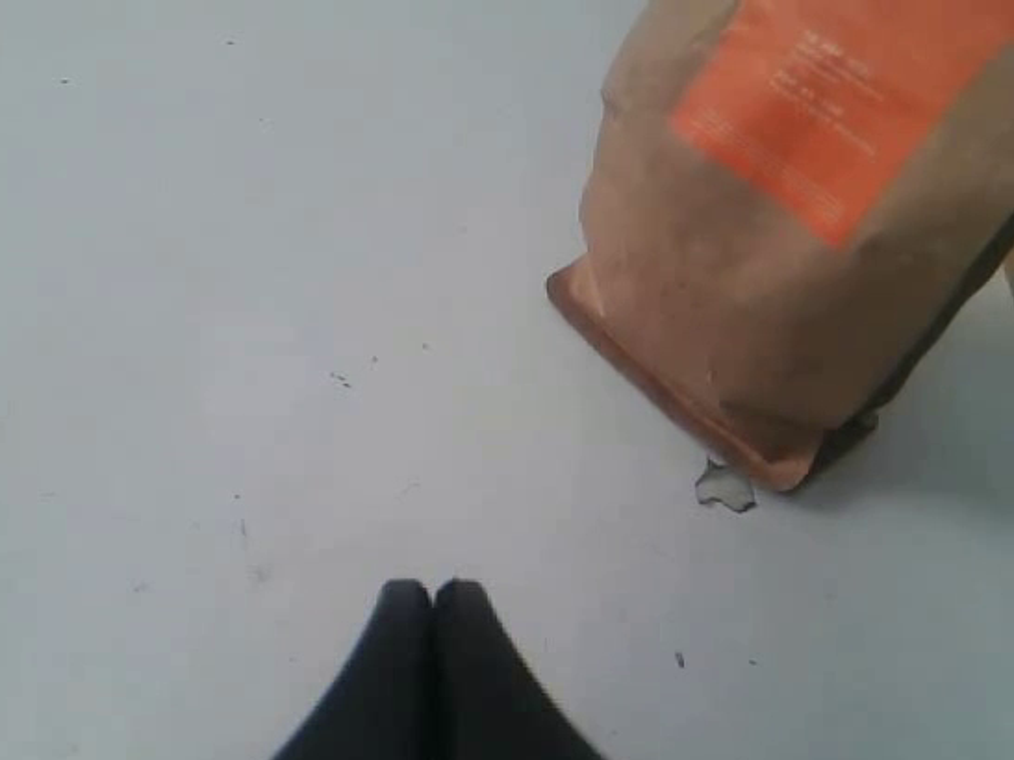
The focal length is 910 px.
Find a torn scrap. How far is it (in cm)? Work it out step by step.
Location: (725, 486)
Edge pixels: (698, 480), (756, 494)
Apparent span = sqrt((756 - 698)**2 + (494 - 480)**2) = 60 px
Real span ~ 2.0 cm
Distance = focal length * real span / apparent span = 910 * 2.0 / 60 = 30.3 cm
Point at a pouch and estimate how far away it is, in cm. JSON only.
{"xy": [775, 240], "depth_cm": 26.3}
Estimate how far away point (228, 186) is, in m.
0.384
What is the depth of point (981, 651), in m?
0.289
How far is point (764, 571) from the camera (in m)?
0.298
